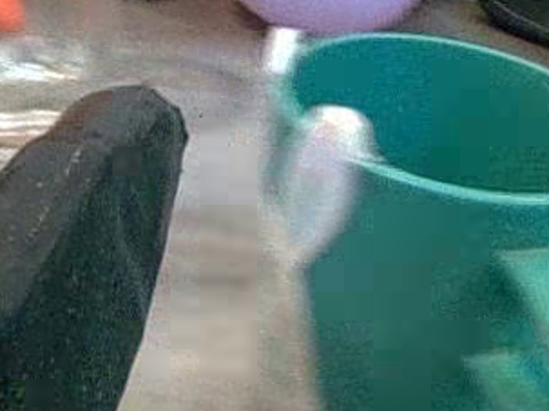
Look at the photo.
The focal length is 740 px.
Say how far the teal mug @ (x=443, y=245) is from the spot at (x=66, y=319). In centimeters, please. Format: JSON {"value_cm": 8.0}
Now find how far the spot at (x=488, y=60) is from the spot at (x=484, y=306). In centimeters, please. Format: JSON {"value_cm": 8.1}
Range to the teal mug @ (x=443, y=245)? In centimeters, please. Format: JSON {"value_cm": 13.4}
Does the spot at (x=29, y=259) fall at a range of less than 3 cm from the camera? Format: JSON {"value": false}
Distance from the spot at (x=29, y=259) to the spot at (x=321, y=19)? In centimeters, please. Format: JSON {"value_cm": 36.6}
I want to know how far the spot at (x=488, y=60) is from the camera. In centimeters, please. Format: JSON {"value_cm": 19.3}
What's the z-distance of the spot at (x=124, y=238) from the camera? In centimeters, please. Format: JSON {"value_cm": 8.1}
